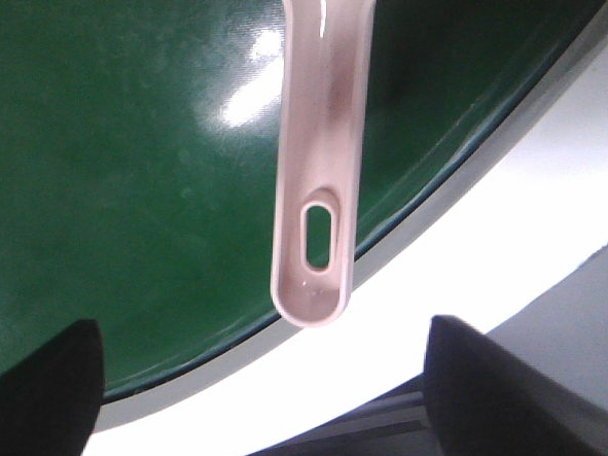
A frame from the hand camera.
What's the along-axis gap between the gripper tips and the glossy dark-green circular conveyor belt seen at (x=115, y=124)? 19.5 centimetres
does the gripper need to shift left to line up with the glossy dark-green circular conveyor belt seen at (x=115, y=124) yes
